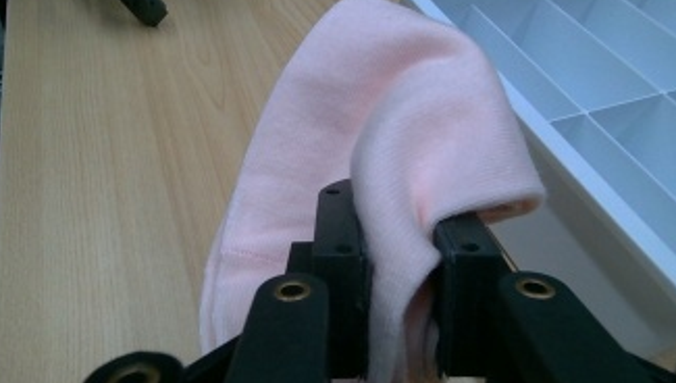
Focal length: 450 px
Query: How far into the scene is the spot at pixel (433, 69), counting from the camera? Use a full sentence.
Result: In this image, the depth of the spot at pixel (433, 69) is roughly 11 cm.
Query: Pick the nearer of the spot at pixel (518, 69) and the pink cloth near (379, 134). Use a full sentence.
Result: When the spot at pixel (518, 69) and the pink cloth near (379, 134) are compared by distance to the camera, the closer is the pink cloth near (379, 134).
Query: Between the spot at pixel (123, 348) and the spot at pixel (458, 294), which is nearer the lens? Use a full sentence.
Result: In the depth comparison of the spot at pixel (458, 294) and the spot at pixel (123, 348), the closer one is the spot at pixel (458, 294).
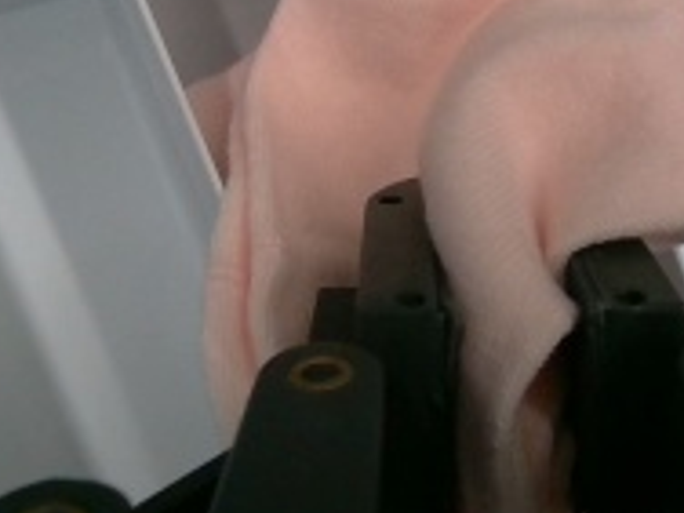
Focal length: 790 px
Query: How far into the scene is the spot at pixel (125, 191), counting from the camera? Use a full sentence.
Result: In this image, the depth of the spot at pixel (125, 191) is roughly 15 cm.
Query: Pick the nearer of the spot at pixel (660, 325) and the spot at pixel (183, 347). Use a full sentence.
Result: When the spot at pixel (660, 325) and the spot at pixel (183, 347) are compared by distance to the camera, the closer is the spot at pixel (660, 325).
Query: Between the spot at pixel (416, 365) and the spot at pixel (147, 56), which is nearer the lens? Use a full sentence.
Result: In the depth comparison of the spot at pixel (147, 56) and the spot at pixel (416, 365), the closer one is the spot at pixel (416, 365).
